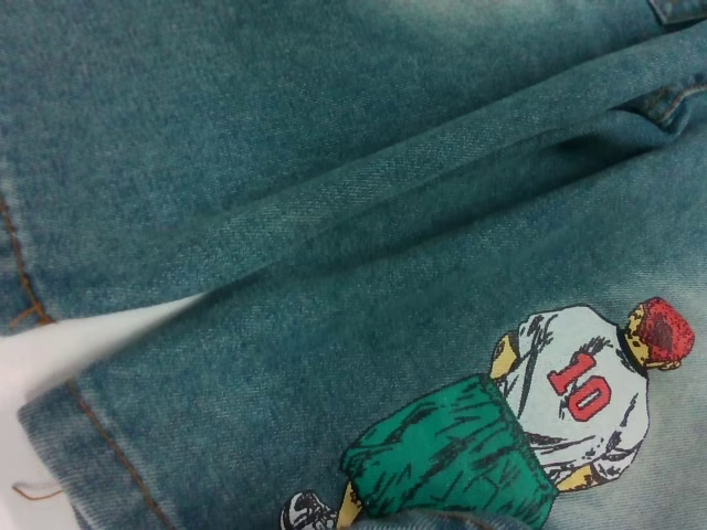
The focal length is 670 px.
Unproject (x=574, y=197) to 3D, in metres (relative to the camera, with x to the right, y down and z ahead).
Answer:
(0.083, -0.026, 0.245)

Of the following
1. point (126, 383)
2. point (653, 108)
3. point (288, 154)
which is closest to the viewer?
point (126, 383)

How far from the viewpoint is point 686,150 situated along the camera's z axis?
272 millimetres

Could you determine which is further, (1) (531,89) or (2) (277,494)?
(1) (531,89)

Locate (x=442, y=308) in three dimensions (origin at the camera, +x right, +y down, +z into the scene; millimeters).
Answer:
(32, 13, 222)

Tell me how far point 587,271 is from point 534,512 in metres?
0.088

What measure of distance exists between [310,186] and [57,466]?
0.106 metres

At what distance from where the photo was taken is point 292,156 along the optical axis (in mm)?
219

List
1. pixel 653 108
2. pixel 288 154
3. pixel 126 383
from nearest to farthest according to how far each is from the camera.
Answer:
pixel 126 383
pixel 288 154
pixel 653 108

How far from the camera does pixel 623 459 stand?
0.231 meters

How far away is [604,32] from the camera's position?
0.283m

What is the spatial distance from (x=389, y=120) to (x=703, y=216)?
0.442 feet

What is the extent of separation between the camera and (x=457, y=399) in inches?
8.44

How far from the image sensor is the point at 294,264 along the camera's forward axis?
0.208 meters

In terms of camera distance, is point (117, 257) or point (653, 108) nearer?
point (117, 257)

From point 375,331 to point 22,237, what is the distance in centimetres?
10.4

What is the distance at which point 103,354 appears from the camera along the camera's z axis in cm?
18.3

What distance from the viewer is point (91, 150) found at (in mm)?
194

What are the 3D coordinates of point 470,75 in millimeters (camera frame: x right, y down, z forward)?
(46, -72, 253)

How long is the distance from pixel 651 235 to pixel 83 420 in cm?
20.8

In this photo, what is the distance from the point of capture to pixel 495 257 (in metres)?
0.230

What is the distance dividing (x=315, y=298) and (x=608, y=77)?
5.98 inches

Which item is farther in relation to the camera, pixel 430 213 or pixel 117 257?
pixel 430 213
